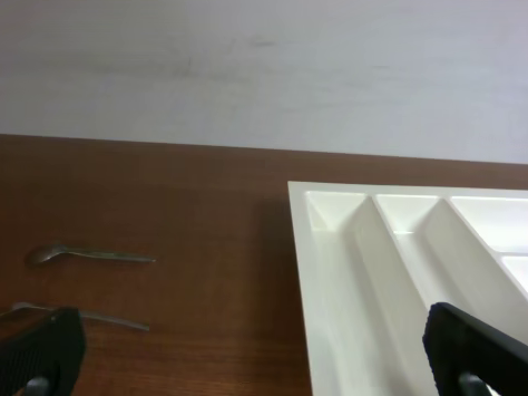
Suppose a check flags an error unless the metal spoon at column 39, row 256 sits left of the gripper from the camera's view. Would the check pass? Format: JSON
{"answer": "yes"}

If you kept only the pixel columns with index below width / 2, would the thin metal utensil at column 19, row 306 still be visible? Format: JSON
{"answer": "yes"}

